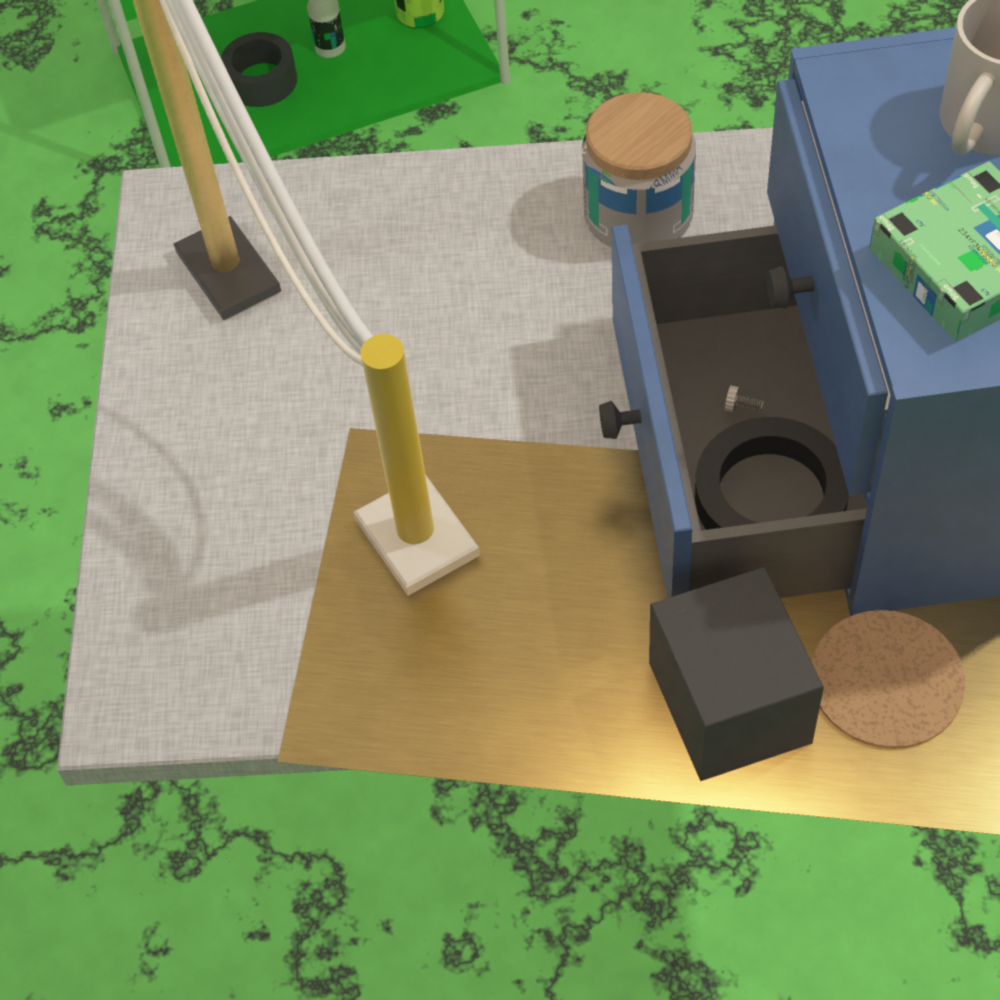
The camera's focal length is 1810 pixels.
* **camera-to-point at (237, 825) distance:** 2.10 metres
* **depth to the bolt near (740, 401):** 1.35 metres
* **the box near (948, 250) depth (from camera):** 1.07 metres
